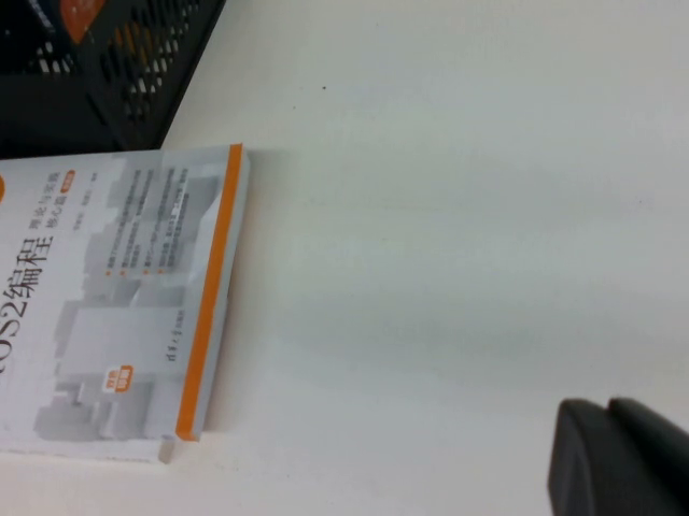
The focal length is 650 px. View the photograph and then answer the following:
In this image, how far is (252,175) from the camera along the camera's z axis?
42.6 cm

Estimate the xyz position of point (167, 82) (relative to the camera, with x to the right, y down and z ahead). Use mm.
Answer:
(-122, -133, 460)

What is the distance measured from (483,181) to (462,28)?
0.146 metres

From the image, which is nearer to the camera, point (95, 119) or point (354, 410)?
point (354, 410)

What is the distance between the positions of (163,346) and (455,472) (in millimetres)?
157

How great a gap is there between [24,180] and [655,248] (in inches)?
14.83

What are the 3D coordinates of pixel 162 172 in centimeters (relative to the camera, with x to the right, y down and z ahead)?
(-11.0, -6.1, 40.0)

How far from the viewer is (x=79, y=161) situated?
417 mm

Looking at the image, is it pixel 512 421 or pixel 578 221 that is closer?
pixel 512 421

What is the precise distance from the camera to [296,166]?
425mm

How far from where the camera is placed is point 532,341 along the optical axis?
1.091 ft

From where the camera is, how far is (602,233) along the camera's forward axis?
0.362 metres

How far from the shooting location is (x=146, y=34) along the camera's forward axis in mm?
430

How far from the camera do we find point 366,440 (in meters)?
0.317

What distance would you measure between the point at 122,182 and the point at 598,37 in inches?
12.99

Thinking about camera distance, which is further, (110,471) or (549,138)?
(549,138)

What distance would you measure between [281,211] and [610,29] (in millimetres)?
261

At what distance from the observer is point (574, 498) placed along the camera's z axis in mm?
105

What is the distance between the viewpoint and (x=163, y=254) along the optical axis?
36.7 cm

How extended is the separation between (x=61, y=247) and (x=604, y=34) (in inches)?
14.88

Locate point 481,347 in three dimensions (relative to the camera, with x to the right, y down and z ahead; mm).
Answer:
(71, 39, 335)
